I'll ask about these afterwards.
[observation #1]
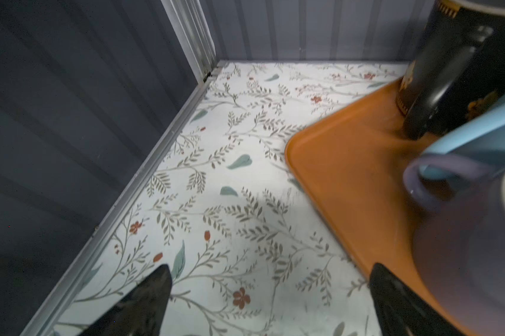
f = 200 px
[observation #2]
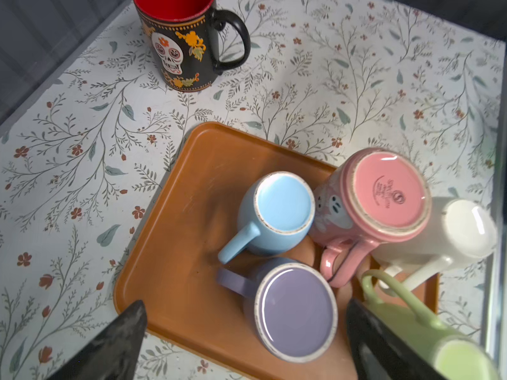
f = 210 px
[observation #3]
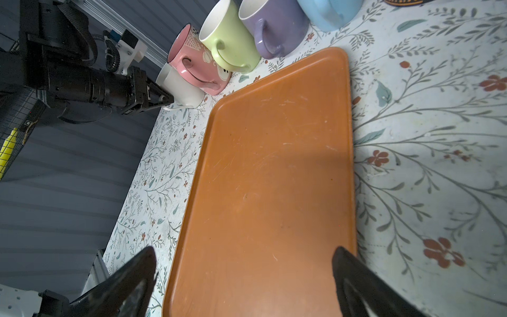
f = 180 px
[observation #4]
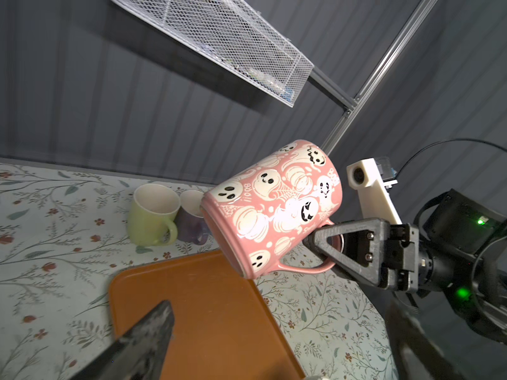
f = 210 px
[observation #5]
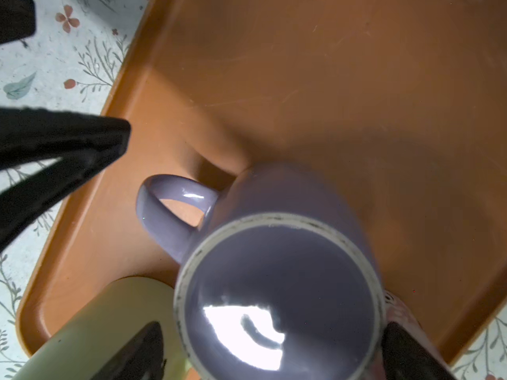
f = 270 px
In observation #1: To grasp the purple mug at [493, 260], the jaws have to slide right.
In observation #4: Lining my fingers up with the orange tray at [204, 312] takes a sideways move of 13.7 cm to the left.
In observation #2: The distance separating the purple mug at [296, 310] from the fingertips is 11.6 cm.
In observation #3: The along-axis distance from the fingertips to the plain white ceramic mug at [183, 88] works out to 38.0 cm.
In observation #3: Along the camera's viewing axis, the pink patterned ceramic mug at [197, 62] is 35.3 cm out.
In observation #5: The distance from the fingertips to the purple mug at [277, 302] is 1.3 cm.
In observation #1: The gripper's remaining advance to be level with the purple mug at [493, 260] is 1.0 cm.
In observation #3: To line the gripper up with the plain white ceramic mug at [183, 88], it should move 14.0 cm to the left and 3.0 cm up.
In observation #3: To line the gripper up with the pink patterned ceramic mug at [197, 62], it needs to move 8.8 cm to the left.
